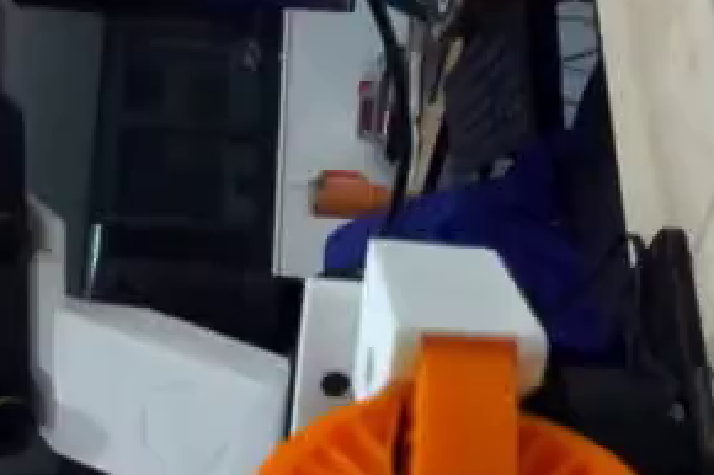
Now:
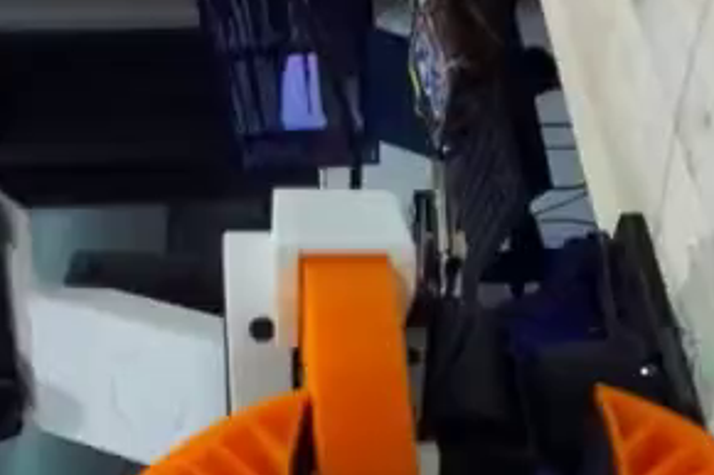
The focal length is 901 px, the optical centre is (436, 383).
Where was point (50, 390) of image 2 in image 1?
[70, 413]
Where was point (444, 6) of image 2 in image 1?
out of view
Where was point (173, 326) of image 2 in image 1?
[220, 370]
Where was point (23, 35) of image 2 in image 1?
out of view
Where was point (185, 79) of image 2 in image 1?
out of view
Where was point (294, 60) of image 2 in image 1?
out of view
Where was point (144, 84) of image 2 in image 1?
out of view
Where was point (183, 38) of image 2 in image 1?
out of view
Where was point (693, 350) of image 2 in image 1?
out of view
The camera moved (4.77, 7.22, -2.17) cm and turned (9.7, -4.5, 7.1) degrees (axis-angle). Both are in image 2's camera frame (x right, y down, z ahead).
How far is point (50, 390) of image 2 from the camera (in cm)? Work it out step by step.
In image 1: (70, 413)
Lens distortion: small
With the camera's turn undone = (70, 413) rotated by (-9.7, 4.5, -7.1) degrees = (158, 606)
Parallax in y = 606 - 390 = 216 px
Pixels from centre = 606 - 383 = 223 px
Depth = (focal length · move down - pixels from centre · move ahead) / parallax = (901 · 7.22 - 223 · (-2.17)) / 216 = (6505.22 - (-483.91)) / 216 = 6989.13 / 216 = 32.4 cm
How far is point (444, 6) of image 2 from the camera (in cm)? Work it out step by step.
In image 1: out of view, so can't triangulate
Estimated depth ≈ 84.3 cm
